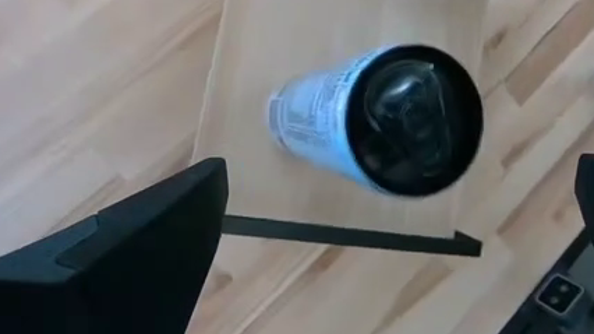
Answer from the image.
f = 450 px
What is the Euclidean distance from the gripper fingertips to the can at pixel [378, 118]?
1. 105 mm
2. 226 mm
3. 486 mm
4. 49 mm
4. 49 mm
